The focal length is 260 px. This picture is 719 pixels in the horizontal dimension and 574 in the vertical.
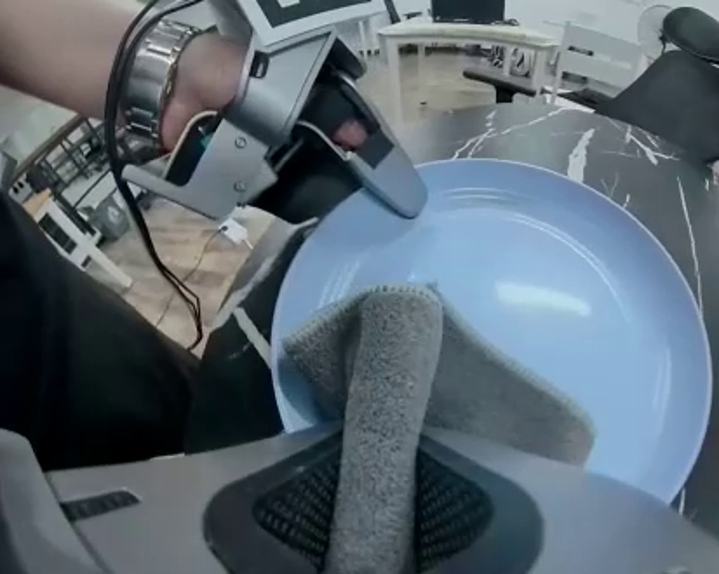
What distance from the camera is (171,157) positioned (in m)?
0.111

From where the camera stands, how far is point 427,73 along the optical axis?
9.189 ft

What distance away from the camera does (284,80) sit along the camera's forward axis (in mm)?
94

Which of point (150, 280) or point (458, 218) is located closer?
point (458, 218)

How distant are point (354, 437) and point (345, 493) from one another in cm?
1.9

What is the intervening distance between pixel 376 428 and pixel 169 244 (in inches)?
79.61

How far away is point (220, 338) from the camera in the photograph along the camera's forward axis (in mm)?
177

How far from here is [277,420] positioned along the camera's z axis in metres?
0.138

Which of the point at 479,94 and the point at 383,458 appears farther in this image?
the point at 479,94

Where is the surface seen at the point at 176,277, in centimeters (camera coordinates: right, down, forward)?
(-106.4, -6.1, 138.9)

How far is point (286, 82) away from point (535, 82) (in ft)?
4.978

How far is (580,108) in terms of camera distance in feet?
3.058

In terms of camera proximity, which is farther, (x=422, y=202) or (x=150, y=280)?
(x=150, y=280)

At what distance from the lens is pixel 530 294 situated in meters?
0.149

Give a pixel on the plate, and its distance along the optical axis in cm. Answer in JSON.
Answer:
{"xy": [578, 291], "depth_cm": 14.1}

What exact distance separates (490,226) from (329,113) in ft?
0.450

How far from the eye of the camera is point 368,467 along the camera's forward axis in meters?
0.070

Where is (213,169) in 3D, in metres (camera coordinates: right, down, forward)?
(-0.072, -0.057, 0.116)
